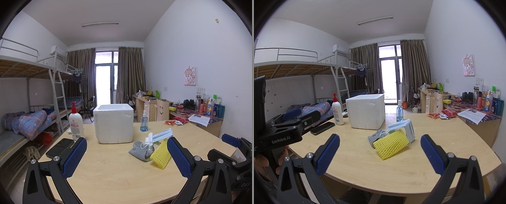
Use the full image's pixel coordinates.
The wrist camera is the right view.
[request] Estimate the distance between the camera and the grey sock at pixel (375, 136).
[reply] The grey sock at pixel (375, 136) sits about 38.6 centimeters away.
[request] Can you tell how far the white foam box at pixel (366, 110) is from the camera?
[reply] Somewhere near 46.3 centimeters.
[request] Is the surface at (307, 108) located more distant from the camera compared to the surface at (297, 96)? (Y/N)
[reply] N
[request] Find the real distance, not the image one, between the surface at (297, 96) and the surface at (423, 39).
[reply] Roughly 479.5 centimeters.
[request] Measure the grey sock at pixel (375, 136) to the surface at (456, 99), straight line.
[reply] Somewhere around 120.2 centimeters.
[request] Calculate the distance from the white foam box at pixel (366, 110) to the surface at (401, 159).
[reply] Around 28.2 centimeters.
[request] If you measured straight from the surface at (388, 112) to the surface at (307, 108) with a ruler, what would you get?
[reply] Just about 244.7 centimeters.
